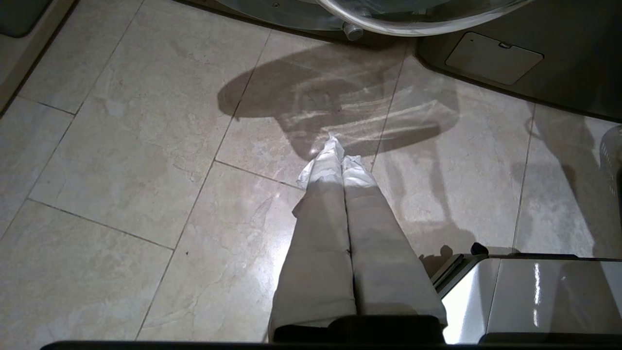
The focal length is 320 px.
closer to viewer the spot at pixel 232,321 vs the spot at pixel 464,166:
the spot at pixel 232,321
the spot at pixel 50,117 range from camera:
0.72 m
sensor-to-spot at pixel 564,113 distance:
0.77 m
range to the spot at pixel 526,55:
0.65 m
